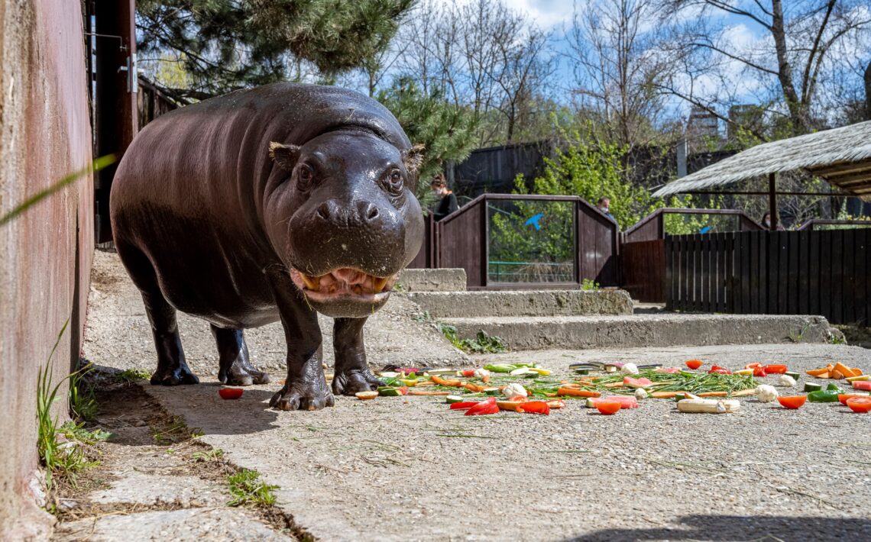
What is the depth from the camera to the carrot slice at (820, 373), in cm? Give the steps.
Edges: (805, 371), (832, 371)
Real size across the line of sight ≈ 16.5 cm
Apparent size = 832 − 805 = 27 px
Focal length ≈ 850 px
Depth = focal length × real size ÷ apparent size = 850 × 16.5 ÷ 27 = 519.4 cm
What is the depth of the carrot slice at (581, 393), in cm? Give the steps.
Edges: (557, 391), (600, 394)
Real size across the line of sight ≈ 21.3 cm
Apparent size = √((600 − 557)² + (394 − 391)²) = 43 px
Depth = focal length × real size ÷ apparent size = 850 × 21.3 ÷ 43 = 421.0 cm
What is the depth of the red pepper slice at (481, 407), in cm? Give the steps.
Edges: (464, 414), (496, 402)
Real size across the line of sight ≈ 14.4 cm
Apparent size = √((496 − 464)² + (414 − 402)²) = 34 px
Depth = focal length × real size ÷ apparent size = 850 × 14.4 ÷ 34 = 360.0 cm
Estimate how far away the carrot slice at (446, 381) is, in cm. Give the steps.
Edges: (430, 378), (462, 385)
Real size across the line of sight ≈ 17.4 cm
Apparent size = √((462 − 430)² + (385 − 378)²) = 33 px
Depth = focal length × real size ÷ apparent size = 850 × 17.4 ÷ 33 = 448.2 cm
